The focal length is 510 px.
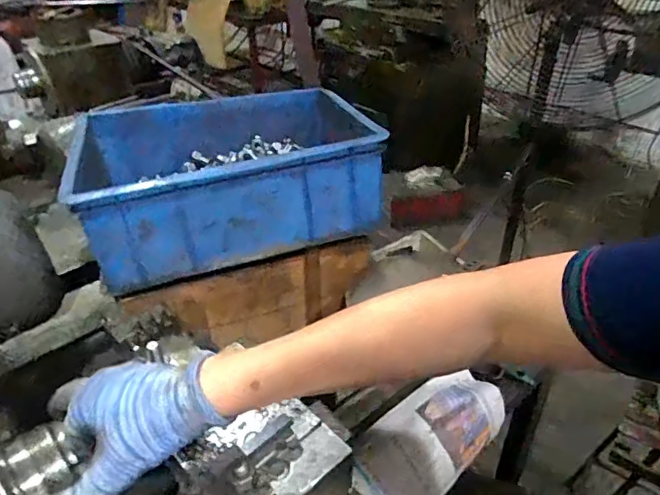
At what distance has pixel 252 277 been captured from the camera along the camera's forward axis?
72.5 centimetres

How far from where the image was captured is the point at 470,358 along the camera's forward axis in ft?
1.185

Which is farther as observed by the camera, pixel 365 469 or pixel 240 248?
pixel 240 248

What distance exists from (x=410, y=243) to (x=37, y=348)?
25.96 inches

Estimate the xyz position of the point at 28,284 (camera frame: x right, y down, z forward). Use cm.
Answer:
(-35.7, 4.4, 62.7)

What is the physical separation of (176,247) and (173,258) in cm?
1.6

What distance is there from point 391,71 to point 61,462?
2.549m

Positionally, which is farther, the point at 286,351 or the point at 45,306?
the point at 45,306

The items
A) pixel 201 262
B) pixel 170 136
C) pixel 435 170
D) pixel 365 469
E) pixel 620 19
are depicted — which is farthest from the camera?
pixel 435 170

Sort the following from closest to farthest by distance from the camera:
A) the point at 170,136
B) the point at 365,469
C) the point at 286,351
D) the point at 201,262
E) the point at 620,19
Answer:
the point at 286,351 → the point at 365,469 → the point at 201,262 → the point at 170,136 → the point at 620,19

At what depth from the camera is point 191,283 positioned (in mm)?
684

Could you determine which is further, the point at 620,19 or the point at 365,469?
the point at 620,19

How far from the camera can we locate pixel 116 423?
343 millimetres

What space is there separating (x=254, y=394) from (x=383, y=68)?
2.502m

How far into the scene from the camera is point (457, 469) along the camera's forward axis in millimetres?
632

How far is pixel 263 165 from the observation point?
2.049 feet

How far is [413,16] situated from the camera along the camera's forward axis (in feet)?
7.423

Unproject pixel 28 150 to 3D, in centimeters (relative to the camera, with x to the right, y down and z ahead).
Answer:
(-65.8, -21.2, 115.7)

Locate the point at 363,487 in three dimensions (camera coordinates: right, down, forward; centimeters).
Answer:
(3.9, 27.7, 58.3)

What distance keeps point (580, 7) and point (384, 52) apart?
4.348 feet

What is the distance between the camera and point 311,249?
72.4 cm

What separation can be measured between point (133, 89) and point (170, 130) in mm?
485

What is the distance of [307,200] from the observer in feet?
2.241
